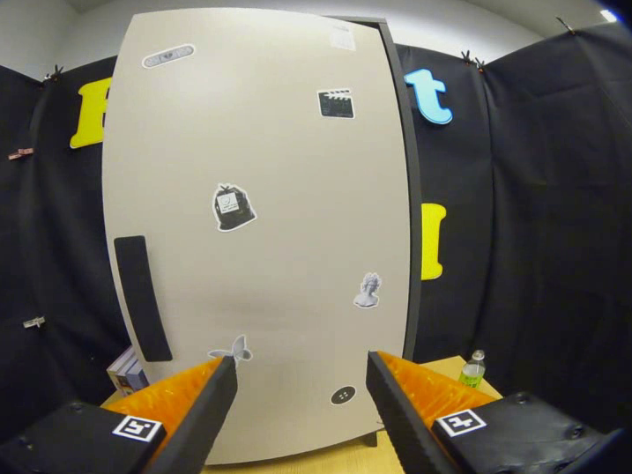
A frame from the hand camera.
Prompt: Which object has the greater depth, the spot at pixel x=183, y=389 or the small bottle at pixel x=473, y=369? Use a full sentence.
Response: Between the spot at pixel x=183, y=389 and the small bottle at pixel x=473, y=369, the one lying at greater depth is the small bottle at pixel x=473, y=369.

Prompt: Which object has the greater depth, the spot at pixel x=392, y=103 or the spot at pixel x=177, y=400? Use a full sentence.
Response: Between the spot at pixel x=392, y=103 and the spot at pixel x=177, y=400, the one lying at greater depth is the spot at pixel x=392, y=103.

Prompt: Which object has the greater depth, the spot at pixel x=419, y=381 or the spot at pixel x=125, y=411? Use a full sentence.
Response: Between the spot at pixel x=419, y=381 and the spot at pixel x=125, y=411, the one lying at greater depth is the spot at pixel x=419, y=381.

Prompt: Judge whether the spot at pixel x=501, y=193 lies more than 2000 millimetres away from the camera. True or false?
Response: false

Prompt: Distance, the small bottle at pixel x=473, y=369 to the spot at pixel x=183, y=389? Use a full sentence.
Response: The segment joining the small bottle at pixel x=473, y=369 and the spot at pixel x=183, y=389 has a length of 653 millimetres.

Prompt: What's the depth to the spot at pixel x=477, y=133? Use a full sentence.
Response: The depth of the spot at pixel x=477, y=133 is 908 millimetres.

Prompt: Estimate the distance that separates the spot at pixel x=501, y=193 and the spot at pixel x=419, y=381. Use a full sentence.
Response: The actual distance between the spot at pixel x=501, y=193 and the spot at pixel x=419, y=381 is close to 1070 millimetres.

